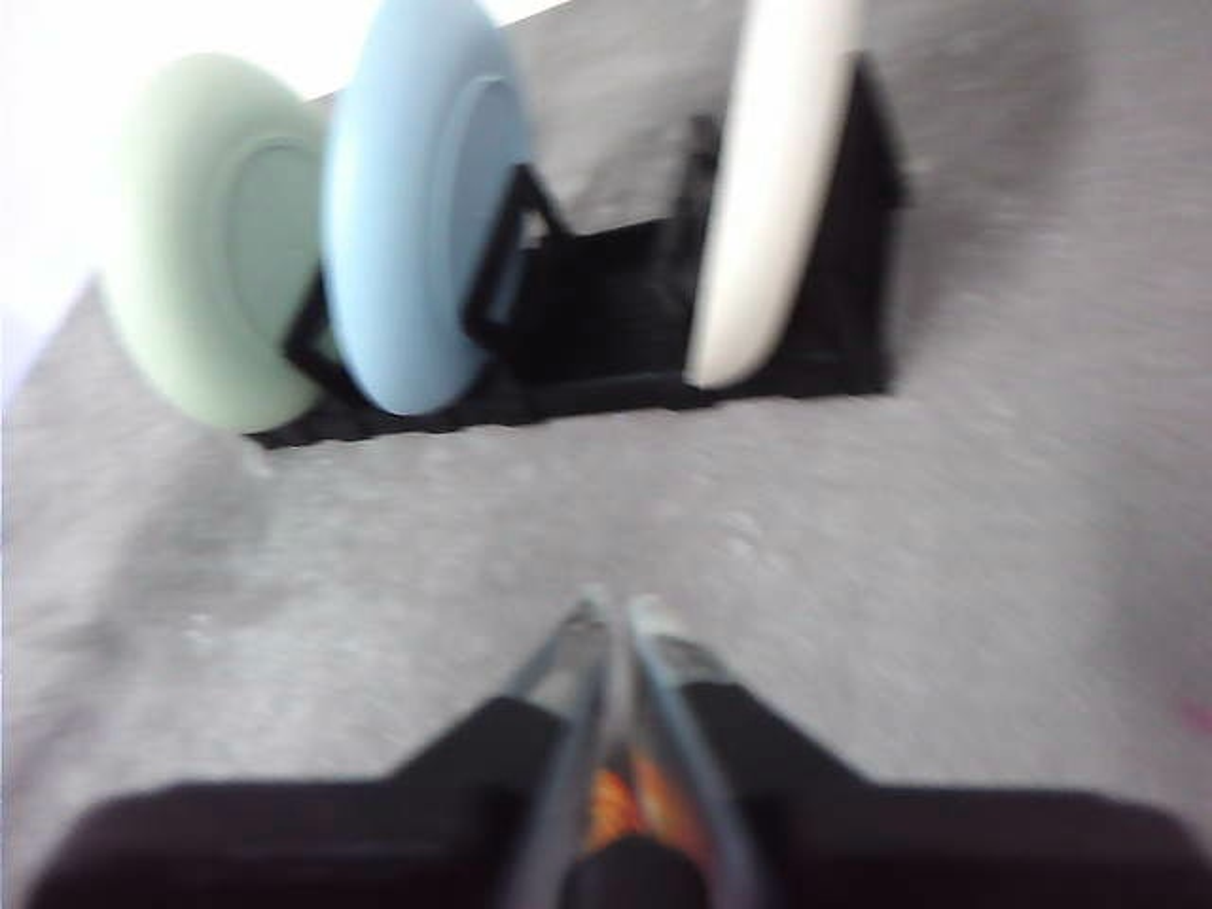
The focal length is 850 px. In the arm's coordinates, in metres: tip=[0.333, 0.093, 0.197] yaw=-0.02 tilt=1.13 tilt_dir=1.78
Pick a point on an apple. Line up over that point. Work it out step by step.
Apple: at (623, 805)
Spot straight below the gripper: (875, 900)
Offset right in the picture ≈ -0.085 m
Offset up in the picture ≈ 0.038 m
Picture right, in the arm's axes = (cos(yaw), sin(yaw)) = (cos(-0.02), sin(-0.02)) = (1.000, -0.020)
Picture up, in the arm's axes = (-sin(yaw), cos(yaw)) = (0.020, 1.000)
Move = offset right * picture right + offset up * picture up = -0.085 * (1.000, -0.020) + 0.038 * (0.020, 1.000) = (-0.084, 0.040) m
Target = tip + move = (0.333, 0.093) + (-0.084, 0.040) = (0.249, 0.133) m
Length of the move = sqrt((-0.084)^2 + 0.040^2) = 0.093 m
Lined up before the move (within 0.02 m)? 0.093 >= 0.02, so no
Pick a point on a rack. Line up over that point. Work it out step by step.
Rack: at (606, 305)
Spot straight below the gripper: (875, 900)
Offset right in the picture ≈ -0.085 m
Offset up in the picture ≈ 0.295 m
Picture right, in the arm's axes = (cos(yaw), sin(yaw)) = (cos(-0.02), sin(-0.02)) = (1.000, -0.020)
Picture up, in the arm's axes = (-sin(yaw), cos(yaw)) = (0.020, 1.000)
Move = offset right * picture right + offset up * picture up = -0.085 * (1.000, -0.020) + 0.295 * (0.020, 1.000) = (-0.079, 0.297) m
Target = tip + move = (0.333, 0.093) + (-0.079, 0.297) = (0.254, 0.390) m
Length of the move = sqrt((-0.079)^2 + 0.297^2) = 0.307 m
Lined up before the move (within 0.02 m)? 0.307 >= 0.02, so no
